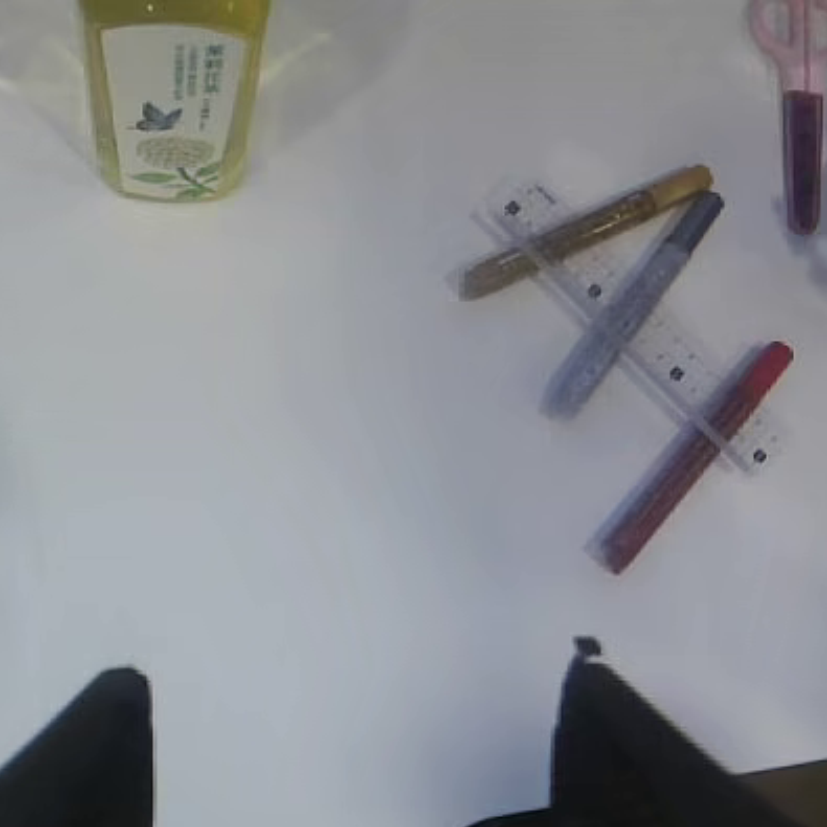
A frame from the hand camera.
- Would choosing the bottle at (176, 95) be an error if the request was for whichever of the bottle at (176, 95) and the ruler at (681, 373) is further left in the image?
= no
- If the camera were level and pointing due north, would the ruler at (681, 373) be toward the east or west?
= east
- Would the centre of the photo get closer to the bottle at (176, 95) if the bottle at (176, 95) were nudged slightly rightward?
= yes
